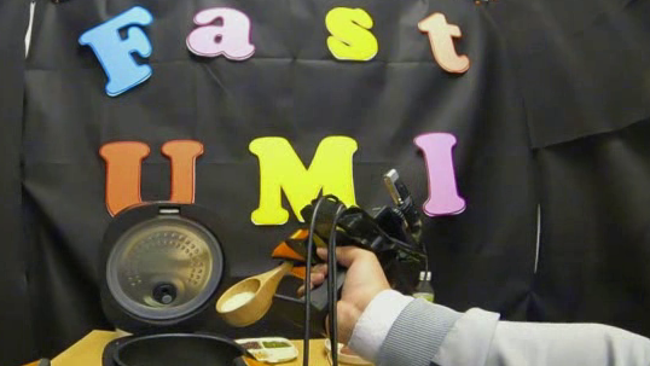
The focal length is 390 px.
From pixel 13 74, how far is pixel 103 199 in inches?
22.50

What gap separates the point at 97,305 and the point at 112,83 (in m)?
0.802

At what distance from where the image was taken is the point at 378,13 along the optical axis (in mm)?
1307

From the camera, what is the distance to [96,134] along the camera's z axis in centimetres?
100.5

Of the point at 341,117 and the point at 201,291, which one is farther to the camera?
the point at 341,117

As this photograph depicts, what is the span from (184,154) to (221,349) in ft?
2.356

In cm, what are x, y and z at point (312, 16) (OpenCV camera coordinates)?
(0.9, -64.7, 124.4)

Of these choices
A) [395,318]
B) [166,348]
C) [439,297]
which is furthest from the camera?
[439,297]

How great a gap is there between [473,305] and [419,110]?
70.5 cm

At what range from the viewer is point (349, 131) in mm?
1210

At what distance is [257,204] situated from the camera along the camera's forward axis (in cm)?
111.1

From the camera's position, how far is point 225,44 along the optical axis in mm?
1156

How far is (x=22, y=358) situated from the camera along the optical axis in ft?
2.569

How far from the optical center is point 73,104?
3.257 feet

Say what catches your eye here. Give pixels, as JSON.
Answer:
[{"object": "wooden spoon", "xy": [250, 300]}]

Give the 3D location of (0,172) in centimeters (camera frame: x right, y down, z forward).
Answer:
(-90.6, -4.9, 80.8)

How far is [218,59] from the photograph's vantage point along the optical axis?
45.11 inches

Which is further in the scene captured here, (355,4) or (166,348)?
(355,4)
